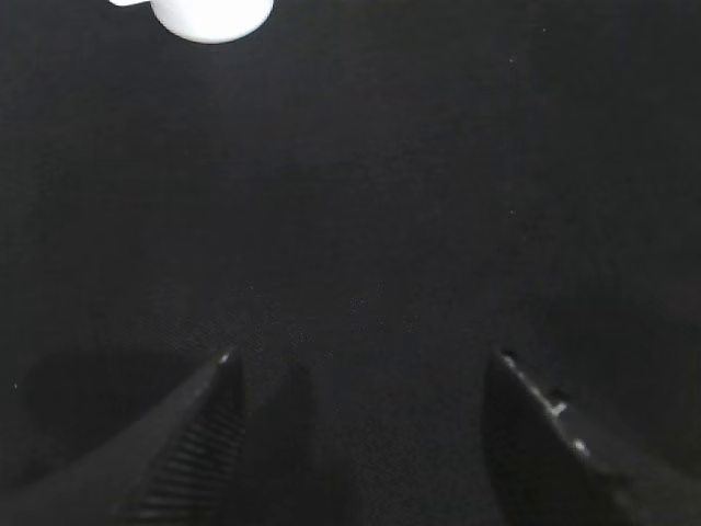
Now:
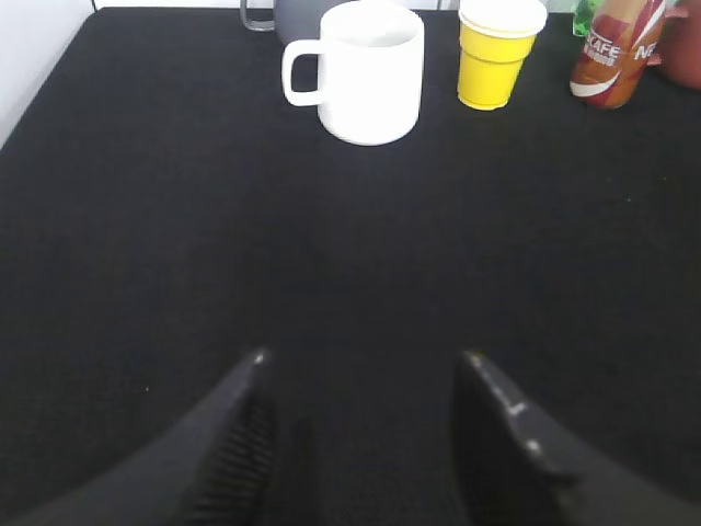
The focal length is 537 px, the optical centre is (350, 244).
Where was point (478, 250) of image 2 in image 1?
[367, 150]
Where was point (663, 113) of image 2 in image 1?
out of view
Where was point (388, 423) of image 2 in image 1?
[303, 363]
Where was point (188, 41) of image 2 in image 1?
out of view
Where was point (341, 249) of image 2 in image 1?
[216, 178]
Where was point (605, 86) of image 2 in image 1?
out of view
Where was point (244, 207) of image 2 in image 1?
[89, 149]
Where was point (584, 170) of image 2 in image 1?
[466, 34]
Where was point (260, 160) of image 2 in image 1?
[95, 85]
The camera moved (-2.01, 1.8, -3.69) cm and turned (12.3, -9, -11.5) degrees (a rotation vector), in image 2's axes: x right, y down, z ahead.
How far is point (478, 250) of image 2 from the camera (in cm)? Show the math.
In image 1: (367, 150)
Lens distortion: small
Without the rotation = (367, 150) rotated by (-12.3, 9, 11.5) degrees = (459, 279)
Shift in y = 279 - 250 = 29 px
Pixels from centre = 279 - 244 = 35 px
Depth = (focal length * move down - pixels from centre * move ahead) / shift = (537 * 1.8 - 35 * (-3.69)) / 29 = (966.6 - (-129.15)) / 29 = 1095.75 / 29 = 37.8 cm
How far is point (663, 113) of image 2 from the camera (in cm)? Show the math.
In image 1: out of view, so can't triangulate
Depth by eye ~ 49.4 cm
